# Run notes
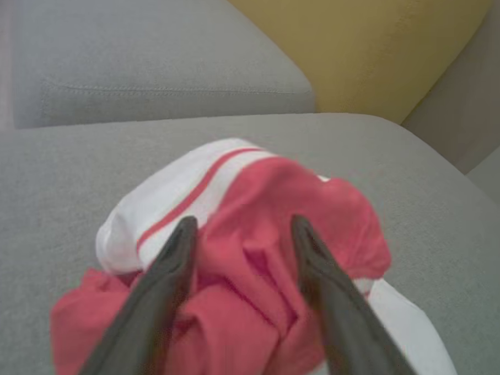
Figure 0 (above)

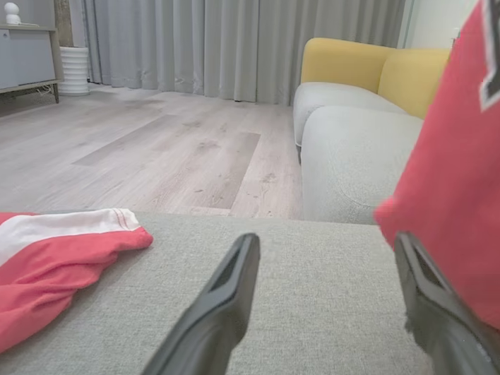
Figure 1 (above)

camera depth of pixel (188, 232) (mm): 388
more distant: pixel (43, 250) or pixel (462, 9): pixel (462, 9)
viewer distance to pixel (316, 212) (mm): 726
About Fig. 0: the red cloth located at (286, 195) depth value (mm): 104
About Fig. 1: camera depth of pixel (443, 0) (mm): 2271
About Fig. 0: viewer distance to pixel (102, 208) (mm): 191
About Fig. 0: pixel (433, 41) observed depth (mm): 568
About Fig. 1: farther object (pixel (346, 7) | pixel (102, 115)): pixel (346, 7)
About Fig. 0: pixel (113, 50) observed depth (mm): 408
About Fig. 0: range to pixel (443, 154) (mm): 737
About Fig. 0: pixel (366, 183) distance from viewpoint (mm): 326
